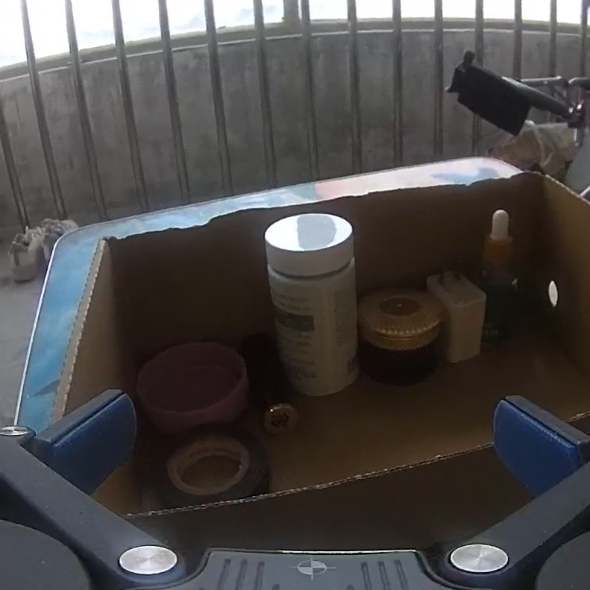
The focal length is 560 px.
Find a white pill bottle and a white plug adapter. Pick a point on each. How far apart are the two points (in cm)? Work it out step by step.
White pill bottle: at (313, 306), depth ≈ 32.4 cm
White plug adapter: at (459, 317), depth ≈ 34.8 cm
Difference in the image plane ≈ 9.3 cm
Depth difference = 34.8 − 32.4 = 2.4 cm
Distance = √(difference in the image plane² + depth difference²) = √(9.3² + 2.4²) = 9.6 cm
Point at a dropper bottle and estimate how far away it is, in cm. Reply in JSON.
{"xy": [500, 276], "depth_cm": 35.6}
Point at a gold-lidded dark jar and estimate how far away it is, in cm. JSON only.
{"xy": [399, 336], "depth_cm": 33.7}
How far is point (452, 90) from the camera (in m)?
1.292
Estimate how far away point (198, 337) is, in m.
0.379
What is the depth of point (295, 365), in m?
0.347
